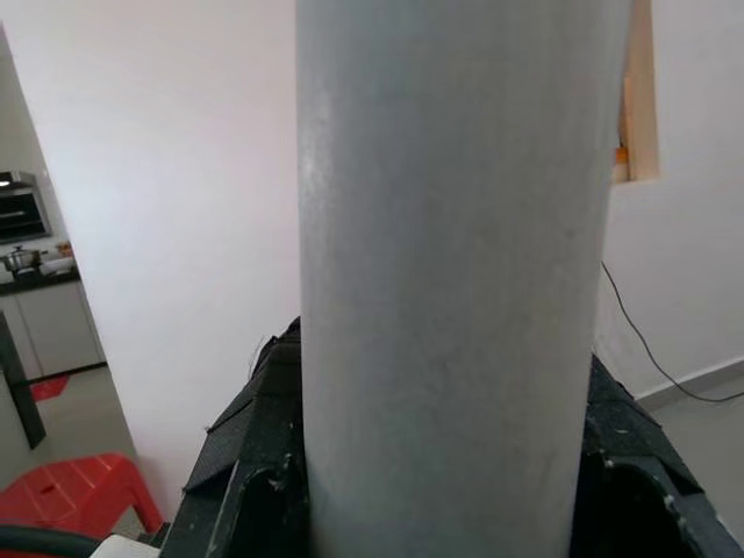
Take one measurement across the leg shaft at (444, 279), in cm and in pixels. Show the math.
True size: about 3.7 cm
Edge pixels: (301, 279), (598, 279)
Size in pixels = 598 - 301 = 297 px
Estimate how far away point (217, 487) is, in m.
0.060
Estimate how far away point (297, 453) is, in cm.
6.1
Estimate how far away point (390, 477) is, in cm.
5.4
